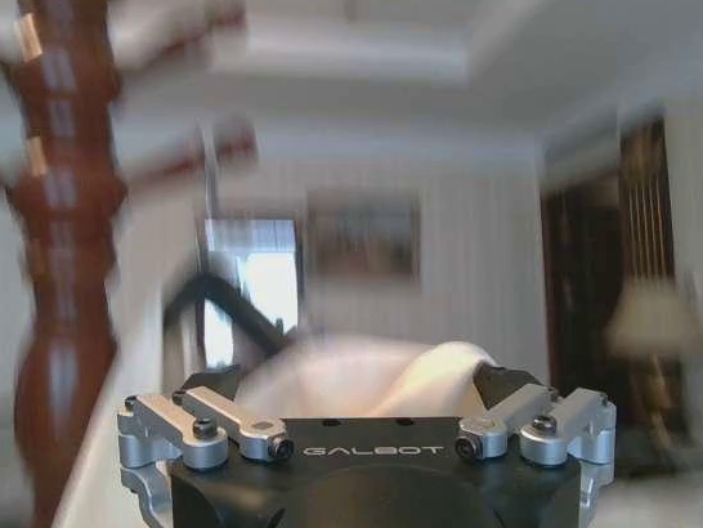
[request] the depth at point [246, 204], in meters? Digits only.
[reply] 3.432
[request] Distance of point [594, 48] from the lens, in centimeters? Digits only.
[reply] 255.9
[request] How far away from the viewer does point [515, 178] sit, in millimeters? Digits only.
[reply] 3872
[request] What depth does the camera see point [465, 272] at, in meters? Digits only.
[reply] 3.729
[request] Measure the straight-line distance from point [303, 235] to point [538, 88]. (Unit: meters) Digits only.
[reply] 1.736
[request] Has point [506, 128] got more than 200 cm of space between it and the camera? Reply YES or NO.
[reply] YES
